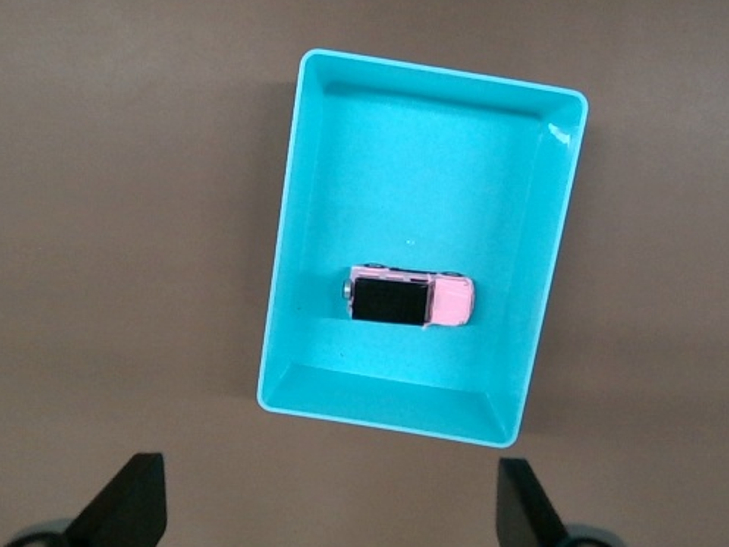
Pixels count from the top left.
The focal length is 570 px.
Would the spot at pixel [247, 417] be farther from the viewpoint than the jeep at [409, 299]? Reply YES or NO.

YES

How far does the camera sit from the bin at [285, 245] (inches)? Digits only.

20.0

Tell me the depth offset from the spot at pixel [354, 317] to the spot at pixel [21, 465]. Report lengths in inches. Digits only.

4.3

